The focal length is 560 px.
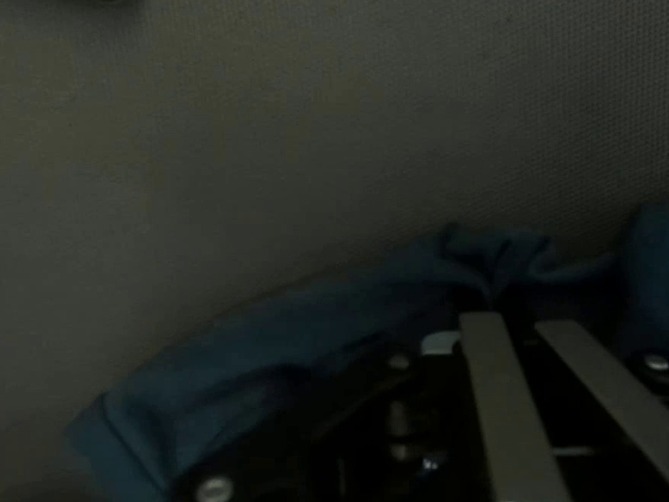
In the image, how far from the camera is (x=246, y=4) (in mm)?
166

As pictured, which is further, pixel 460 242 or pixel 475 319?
pixel 460 242

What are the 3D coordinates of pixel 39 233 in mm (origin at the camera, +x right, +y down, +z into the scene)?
(-88, -5, 178)

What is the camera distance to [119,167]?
174 mm

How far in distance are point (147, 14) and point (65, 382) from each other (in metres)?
0.116

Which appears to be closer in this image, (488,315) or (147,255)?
(488,315)

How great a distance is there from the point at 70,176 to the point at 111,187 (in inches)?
0.46

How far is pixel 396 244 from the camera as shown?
177 mm

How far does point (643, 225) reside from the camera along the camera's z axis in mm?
164

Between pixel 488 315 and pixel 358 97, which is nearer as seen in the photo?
pixel 488 315

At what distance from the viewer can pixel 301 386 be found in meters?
0.171

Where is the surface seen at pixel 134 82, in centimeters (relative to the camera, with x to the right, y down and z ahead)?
(-5.8, -4.9, 16.9)

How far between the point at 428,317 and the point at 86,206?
10.7cm

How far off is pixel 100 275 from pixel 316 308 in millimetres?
68

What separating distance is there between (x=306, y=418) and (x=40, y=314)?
119mm

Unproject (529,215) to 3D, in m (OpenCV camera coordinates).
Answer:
(0.063, -0.011, 0.175)

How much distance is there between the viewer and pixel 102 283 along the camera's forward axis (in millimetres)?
181

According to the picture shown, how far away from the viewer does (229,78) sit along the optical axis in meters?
0.169

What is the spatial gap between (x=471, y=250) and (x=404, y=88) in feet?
0.175

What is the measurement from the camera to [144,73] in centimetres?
16.9

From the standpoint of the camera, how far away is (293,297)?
171 millimetres
